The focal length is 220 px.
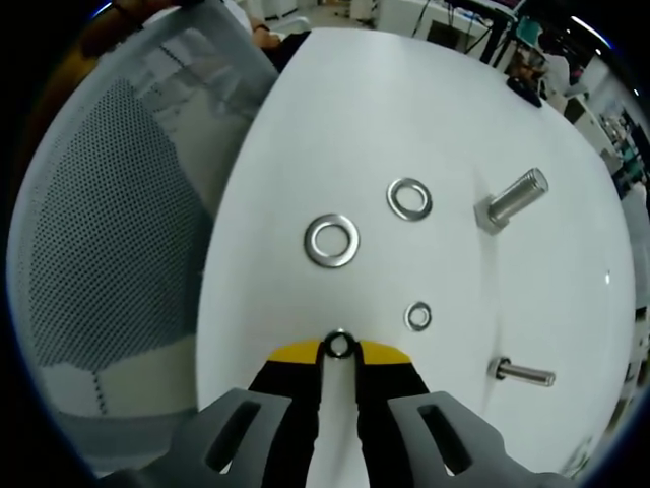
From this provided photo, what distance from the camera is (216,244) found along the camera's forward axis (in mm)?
141

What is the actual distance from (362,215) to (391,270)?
0.140 ft

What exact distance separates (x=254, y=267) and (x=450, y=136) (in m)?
0.211

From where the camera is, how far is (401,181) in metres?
0.153

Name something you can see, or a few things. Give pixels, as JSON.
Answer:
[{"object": "small bolt", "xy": [511, 374]}]

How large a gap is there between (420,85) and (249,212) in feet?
0.822

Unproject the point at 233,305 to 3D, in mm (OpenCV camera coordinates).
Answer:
(-66, 39, 129)

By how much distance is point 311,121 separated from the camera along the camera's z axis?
17.3cm

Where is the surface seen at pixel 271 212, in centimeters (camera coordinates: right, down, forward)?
(-4.3, -2.4, 14.7)

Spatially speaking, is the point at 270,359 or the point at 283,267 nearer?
the point at 270,359

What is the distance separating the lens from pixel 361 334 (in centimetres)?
12.4

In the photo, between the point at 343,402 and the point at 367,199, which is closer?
the point at 343,402

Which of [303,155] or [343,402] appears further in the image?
[303,155]

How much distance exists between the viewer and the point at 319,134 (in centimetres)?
16.8

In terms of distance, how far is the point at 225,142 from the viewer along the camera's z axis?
17.5 cm

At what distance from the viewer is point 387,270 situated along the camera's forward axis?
13.5cm

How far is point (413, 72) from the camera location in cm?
20.8

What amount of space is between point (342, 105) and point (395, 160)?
0.084m
